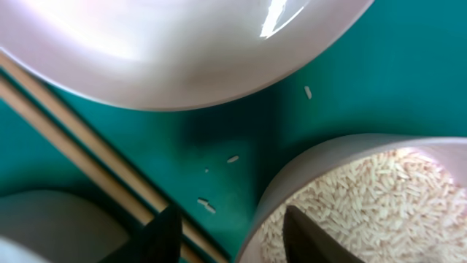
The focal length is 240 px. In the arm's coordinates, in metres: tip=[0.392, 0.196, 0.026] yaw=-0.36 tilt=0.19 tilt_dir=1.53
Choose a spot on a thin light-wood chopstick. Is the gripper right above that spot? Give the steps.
Thin light-wood chopstick: pixel (12, 96)
Where the gripper would land: (234, 184)
Error right in the picture ~ -0.115 m
Error up in the picture ~ 0.044 m
Picture right, in the arm's axes = (cos(yaw), sin(yaw)) = (cos(-0.36), sin(-0.36)) = (0.936, -0.352)
Picture up, in the arm's axes = (-sin(yaw), cos(yaw)) = (0.352, 0.936)
Move = error right * picture right + error up * picture up = -0.115 * (0.936, -0.352) + 0.044 * (0.352, 0.936) = (-0.092, 0.082) m
Goal = tip + move = (0.392, 0.196) + (-0.092, 0.082) = (0.300, 0.278) m
Distance to move = sqrt((-0.092)**2 + 0.082**2) = 0.123 m
Lined up (within 0.02 m)? 0.123 >= 0.02, so no
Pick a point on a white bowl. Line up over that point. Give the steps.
White bowl: pixel (163, 55)
Where the gripper would land: (234, 184)
Error right in the picture ~ -0.033 m
Error up in the picture ~ 0.065 m
Picture right, in the arm's axes = (cos(yaw), sin(yaw)) = (cos(-0.36), sin(-0.36)) = (0.936, -0.352)
Picture up, in the arm's axes = (-sin(yaw), cos(yaw)) = (0.352, 0.936)
Move = error right * picture right + error up * picture up = -0.033 * (0.936, -0.352) + 0.065 * (0.352, 0.936) = (-0.008, 0.072) m
Goal = tip + move = (0.392, 0.196) + (-0.008, 0.072) = (0.384, 0.268) m
Distance to move = sqrt((-0.008)**2 + 0.072**2) = 0.072 m
Lined up before moving (within 0.02 m)? 0.072 >= 0.02, so no
